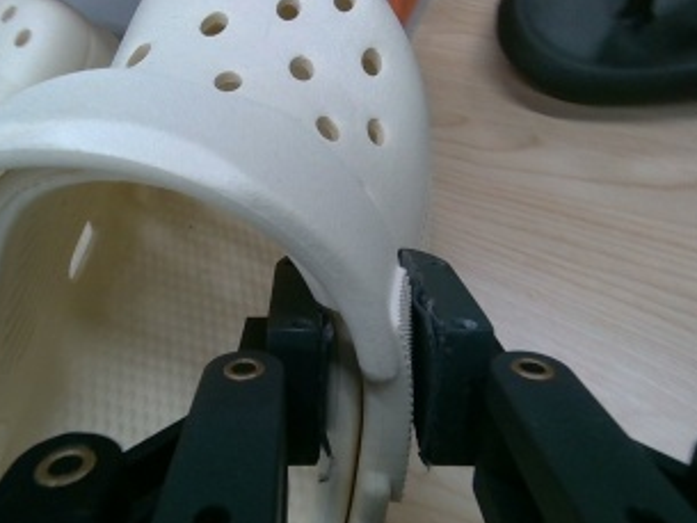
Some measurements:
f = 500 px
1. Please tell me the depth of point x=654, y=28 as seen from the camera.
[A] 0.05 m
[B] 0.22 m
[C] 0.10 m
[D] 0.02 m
B
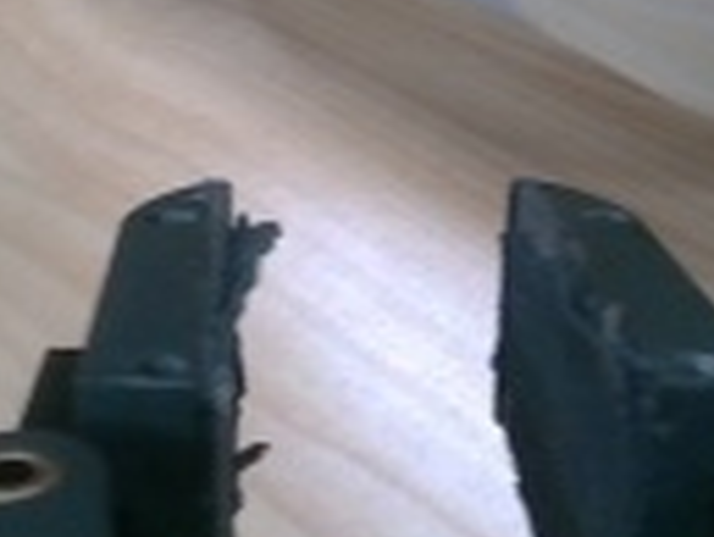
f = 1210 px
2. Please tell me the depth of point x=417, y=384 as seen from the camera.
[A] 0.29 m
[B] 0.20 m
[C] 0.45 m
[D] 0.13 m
B
